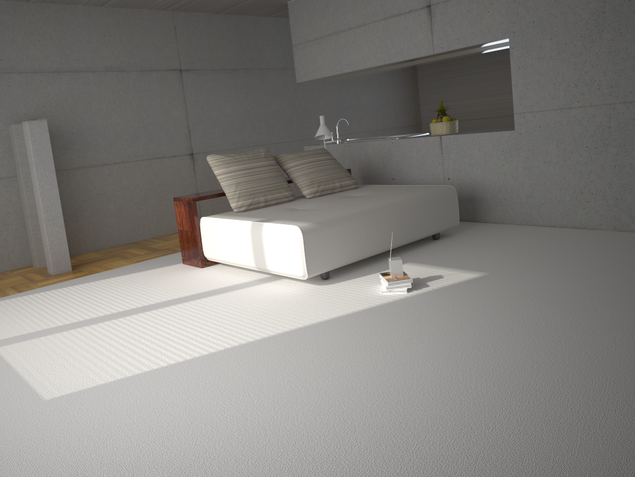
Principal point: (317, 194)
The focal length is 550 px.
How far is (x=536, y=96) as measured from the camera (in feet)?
18.2

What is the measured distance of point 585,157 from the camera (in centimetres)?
528

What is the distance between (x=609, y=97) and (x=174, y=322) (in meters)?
4.27

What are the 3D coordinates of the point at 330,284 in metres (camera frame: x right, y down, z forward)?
(0.10, 0.73, 4.47)

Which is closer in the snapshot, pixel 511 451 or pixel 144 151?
pixel 511 451

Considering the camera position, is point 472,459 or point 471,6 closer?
point 472,459

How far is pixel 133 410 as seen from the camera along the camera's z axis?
2684 mm

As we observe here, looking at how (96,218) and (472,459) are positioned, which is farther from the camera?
(96,218)

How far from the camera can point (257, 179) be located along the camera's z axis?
5648mm

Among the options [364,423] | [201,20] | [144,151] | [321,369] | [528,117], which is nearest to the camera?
[364,423]

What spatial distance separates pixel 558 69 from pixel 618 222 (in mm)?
1564

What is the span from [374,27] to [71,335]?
5.01 m

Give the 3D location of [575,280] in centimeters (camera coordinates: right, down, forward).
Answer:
(183, 61, 389)

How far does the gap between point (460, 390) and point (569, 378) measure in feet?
1.66

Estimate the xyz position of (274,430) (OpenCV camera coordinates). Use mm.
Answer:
(-186, 1017, 2364)

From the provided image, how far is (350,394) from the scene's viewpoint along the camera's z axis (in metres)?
2.61

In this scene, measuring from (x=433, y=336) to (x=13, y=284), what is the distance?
15.3 feet

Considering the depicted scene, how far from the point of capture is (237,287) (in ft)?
15.4

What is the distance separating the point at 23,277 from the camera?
6.02 metres

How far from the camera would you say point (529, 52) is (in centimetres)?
552

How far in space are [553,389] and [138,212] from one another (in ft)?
20.5

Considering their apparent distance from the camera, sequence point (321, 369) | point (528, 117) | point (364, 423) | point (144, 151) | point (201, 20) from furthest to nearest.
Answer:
point (201, 20), point (144, 151), point (528, 117), point (321, 369), point (364, 423)

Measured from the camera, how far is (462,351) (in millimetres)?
2932
